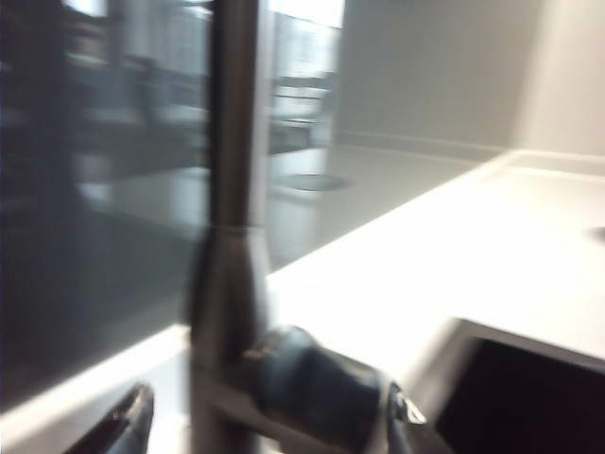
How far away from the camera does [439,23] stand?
534mm

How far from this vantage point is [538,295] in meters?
0.47

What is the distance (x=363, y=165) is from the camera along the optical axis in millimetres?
451

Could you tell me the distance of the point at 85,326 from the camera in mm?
221

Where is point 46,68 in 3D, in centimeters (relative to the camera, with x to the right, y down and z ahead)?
(-10.9, -6.6, 17.9)

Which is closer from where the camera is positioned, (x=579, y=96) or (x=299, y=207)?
(x=299, y=207)

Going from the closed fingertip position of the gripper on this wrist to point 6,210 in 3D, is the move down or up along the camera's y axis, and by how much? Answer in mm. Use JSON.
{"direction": "up", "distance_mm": 45}

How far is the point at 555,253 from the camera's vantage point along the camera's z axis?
59.7 centimetres

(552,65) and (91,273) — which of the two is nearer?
(91,273)

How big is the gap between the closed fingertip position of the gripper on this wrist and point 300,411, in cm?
6.8

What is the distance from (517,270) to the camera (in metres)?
0.54

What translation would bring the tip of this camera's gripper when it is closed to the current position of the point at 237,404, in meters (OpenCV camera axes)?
(-0.020, 0.033, 0.078)

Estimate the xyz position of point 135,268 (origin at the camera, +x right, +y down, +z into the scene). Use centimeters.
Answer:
(-9.8, 2.2, 24.0)

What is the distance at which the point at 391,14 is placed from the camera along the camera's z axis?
0.43 m

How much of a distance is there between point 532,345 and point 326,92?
26.9 cm

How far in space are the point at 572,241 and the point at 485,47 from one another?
0.34 meters

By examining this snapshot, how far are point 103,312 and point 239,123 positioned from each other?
13.7 cm

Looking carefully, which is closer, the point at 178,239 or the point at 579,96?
the point at 178,239

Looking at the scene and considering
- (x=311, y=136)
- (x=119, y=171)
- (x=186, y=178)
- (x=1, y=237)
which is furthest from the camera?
(x=311, y=136)

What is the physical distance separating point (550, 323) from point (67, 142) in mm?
417

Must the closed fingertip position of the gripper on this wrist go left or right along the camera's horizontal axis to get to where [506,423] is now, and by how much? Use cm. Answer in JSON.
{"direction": "right", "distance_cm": 13.6}

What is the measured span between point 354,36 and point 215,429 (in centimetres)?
33.1

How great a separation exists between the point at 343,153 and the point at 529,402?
254 mm

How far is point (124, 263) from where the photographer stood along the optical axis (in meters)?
0.23

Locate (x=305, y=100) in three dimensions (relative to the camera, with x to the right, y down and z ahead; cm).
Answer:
(-0.4, -10.2, 34.2)

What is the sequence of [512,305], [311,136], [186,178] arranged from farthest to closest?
[512,305]
[311,136]
[186,178]

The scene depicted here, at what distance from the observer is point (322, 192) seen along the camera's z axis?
0.40 meters
